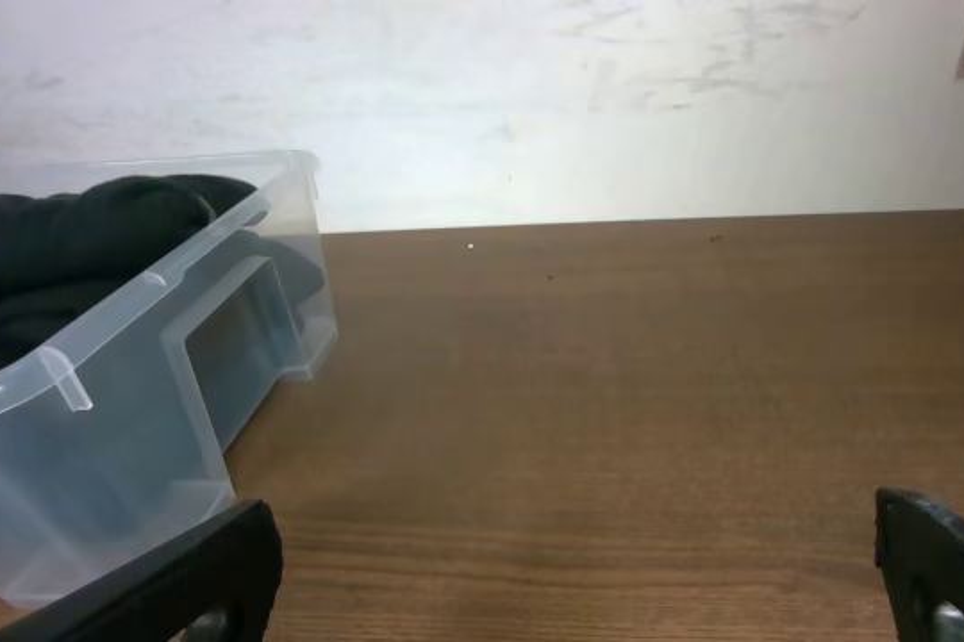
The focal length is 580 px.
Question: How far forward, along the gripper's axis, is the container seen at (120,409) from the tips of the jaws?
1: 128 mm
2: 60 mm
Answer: 1

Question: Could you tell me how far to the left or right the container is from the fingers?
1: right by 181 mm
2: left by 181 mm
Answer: 2

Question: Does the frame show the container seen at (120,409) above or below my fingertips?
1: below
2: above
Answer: 2

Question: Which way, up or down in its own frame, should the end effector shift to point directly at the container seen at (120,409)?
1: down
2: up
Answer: 1

